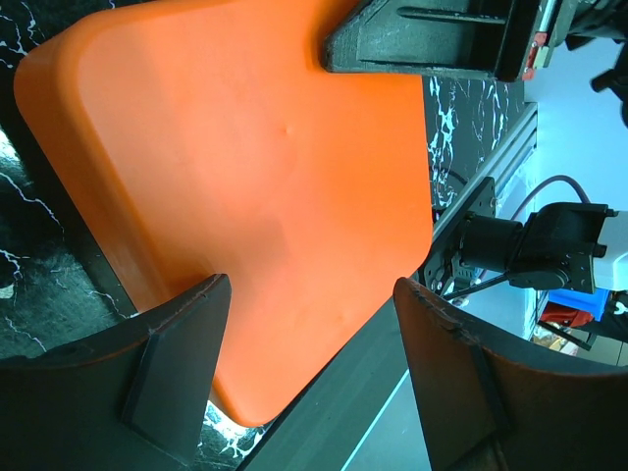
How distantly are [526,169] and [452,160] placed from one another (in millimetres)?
288

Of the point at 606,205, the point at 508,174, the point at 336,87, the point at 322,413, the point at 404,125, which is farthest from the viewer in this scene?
the point at 508,174

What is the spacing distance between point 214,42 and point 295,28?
0.039m

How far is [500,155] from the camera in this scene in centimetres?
53.9

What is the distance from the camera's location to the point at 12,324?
15.8cm

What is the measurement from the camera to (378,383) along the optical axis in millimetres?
393

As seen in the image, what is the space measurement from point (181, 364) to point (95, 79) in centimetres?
8.3

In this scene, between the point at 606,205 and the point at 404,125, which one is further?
the point at 606,205

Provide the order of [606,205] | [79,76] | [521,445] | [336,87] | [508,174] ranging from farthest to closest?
[508,174] > [606,205] > [336,87] > [79,76] > [521,445]

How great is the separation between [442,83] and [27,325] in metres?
0.385

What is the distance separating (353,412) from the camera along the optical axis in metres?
0.369

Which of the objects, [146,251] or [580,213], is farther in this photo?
[580,213]

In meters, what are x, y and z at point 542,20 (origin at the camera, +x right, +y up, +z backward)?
(0.096, 0.093, -0.160)

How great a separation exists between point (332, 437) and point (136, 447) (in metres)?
0.309

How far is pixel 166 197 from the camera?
12.8 centimetres

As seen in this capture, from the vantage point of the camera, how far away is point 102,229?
5.66 inches

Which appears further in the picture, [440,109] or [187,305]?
[440,109]

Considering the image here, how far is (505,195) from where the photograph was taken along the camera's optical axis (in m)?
0.578

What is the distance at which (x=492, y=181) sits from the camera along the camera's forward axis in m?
0.504

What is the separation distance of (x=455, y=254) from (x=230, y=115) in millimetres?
371

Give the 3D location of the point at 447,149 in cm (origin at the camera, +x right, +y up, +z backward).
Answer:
(14.5, 9.8, -41.9)

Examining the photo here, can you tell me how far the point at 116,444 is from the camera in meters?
0.070

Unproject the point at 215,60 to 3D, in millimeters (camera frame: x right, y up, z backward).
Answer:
(-35, 62, -132)
